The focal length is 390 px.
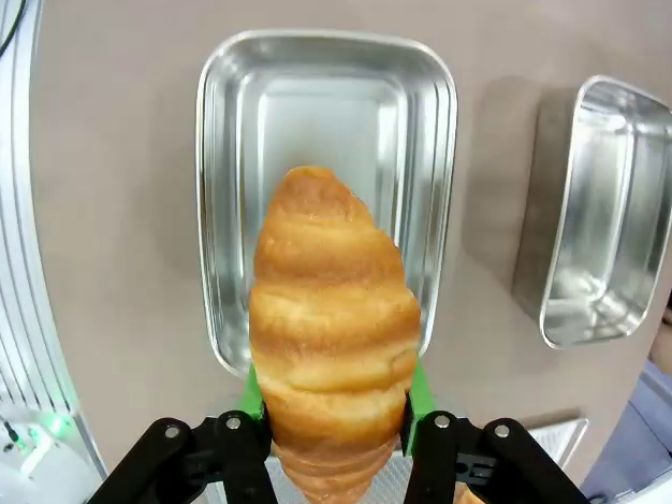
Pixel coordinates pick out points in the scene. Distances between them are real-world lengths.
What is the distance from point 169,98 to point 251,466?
217 mm

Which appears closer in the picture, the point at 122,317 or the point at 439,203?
the point at 439,203

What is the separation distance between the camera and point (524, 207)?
0.864ft

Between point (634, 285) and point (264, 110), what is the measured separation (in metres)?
0.316

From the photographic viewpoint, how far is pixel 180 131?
22.4 cm

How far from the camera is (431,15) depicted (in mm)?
216

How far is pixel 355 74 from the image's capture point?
21.7 cm

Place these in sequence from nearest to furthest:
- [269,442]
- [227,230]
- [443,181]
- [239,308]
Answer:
[269,442] → [443,181] → [227,230] → [239,308]

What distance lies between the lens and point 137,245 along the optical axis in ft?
0.795

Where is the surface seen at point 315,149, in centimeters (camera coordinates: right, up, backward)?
(-1.3, 6.3, -23.6)

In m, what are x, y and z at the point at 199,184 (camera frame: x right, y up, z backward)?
(-0.066, 0.033, -0.178)

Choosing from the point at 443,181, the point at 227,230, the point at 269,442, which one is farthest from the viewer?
the point at 227,230

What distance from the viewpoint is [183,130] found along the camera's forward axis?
224 millimetres

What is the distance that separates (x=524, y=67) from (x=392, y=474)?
1.204ft

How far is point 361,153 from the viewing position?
240 millimetres

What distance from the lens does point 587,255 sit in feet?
0.935

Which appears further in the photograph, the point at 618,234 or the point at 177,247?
the point at 618,234

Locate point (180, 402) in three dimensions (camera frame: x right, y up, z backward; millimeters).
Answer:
(-126, -121, -283)

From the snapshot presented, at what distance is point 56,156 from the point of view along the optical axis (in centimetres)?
21.5

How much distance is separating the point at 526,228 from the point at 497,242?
2.4 centimetres

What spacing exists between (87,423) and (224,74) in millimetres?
318

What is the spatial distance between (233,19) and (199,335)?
0.216 m

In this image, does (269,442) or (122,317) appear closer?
(269,442)
